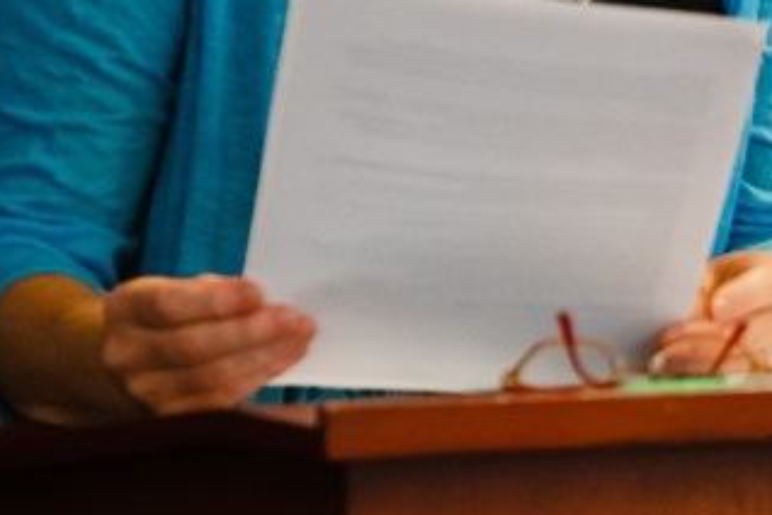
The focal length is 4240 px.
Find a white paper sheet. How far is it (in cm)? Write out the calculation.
Pixel: (489, 171)
Edge pixels: (256, 224), (746, 117)
Size in pixels = √((746 − 256)² + (224 − 117)²) = 502 px
Real size ≈ 22.9 cm
Depth = focal length × real size / size in pixels = 4240 × 22.9 / 502 = 193.4 cm
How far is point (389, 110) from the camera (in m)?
1.895
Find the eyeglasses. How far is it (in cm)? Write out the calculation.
Pixel: (595, 358)
Edge pixels: (503, 372), (758, 360)
Size in pixels = √((758 − 503)² + (372 − 360)²) = 255 px
Real size ≈ 12.1 cm
Depth = focal length × real size / size in pixels = 4240 × 12.1 / 255 = 201.2 cm
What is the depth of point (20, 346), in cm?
207.5
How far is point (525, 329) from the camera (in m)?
1.987
